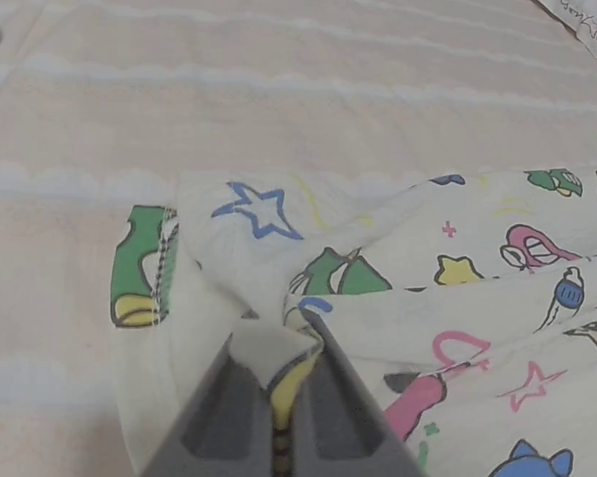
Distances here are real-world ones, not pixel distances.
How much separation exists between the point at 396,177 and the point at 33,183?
0.557 ft

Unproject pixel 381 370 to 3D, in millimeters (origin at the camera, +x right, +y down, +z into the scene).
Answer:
(25, 42, 120)

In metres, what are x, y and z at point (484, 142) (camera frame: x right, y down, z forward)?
(0.127, -0.058, 0.235)

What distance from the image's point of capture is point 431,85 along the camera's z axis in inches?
10.13

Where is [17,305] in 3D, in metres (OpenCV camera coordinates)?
(-0.092, 0.028, 0.111)

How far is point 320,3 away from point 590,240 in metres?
0.280

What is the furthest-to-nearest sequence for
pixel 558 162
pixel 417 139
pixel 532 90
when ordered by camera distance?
1. pixel 532 90
2. pixel 558 162
3. pixel 417 139

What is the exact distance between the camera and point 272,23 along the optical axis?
24.8 centimetres

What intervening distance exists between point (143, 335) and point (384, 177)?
13.3cm

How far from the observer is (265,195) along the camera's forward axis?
0.147 m

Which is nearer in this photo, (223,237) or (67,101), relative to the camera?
(223,237)

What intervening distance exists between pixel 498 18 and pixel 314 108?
0.416 metres

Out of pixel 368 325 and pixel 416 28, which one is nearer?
pixel 368 325

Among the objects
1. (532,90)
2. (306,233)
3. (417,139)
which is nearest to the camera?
(306,233)

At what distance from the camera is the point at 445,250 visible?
151mm

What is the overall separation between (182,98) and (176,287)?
0.109 m

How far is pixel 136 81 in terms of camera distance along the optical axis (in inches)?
6.98

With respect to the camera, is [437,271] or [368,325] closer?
[368,325]

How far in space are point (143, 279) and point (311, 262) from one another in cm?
5.5

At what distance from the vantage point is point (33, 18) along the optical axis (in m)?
0.182

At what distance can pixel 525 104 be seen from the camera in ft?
0.942

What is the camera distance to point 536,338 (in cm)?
13.7

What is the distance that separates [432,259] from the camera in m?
0.147
